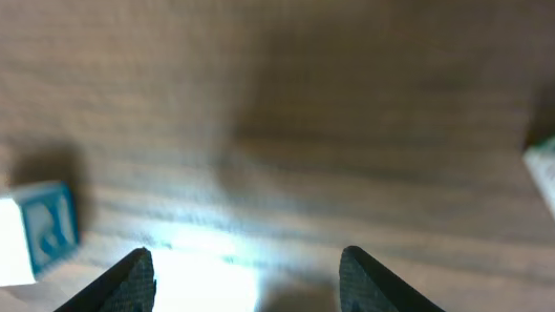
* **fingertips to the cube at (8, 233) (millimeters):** 83
